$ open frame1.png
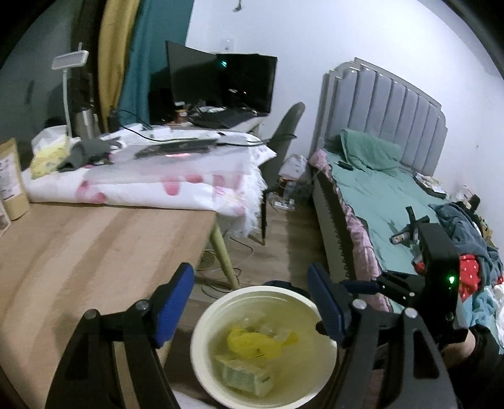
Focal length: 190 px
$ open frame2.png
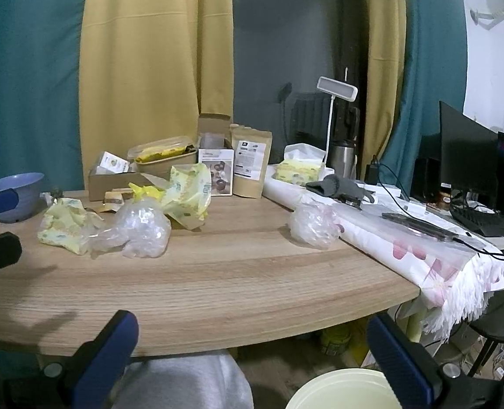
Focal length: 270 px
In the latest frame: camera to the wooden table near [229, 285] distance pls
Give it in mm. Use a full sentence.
In camera coordinates, the wooden table near [229, 285] has a depth of 329 millimetres.

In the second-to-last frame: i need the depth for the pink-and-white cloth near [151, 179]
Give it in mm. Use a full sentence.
From where the picture was taken, the pink-and-white cloth near [151, 179] is about 267 millimetres away.

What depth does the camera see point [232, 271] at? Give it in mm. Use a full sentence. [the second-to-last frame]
By my estimate, point [232, 271] is 818 millimetres from the camera.

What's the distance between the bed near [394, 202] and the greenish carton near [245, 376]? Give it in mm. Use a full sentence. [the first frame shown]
Between the bed near [394, 202] and the greenish carton near [245, 376], the distance is 1209 millimetres.

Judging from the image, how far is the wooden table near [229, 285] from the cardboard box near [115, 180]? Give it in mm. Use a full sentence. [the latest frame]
Measured point to point, the wooden table near [229, 285] and the cardboard box near [115, 180] are 442 millimetres apart.

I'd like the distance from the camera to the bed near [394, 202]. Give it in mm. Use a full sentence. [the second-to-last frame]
The range from the camera to the bed near [394, 202] is 958 millimetres.

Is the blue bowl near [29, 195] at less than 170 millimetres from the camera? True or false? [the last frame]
false

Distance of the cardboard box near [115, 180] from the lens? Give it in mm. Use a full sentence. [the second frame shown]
The cardboard box near [115, 180] sits 601 millimetres from the camera.

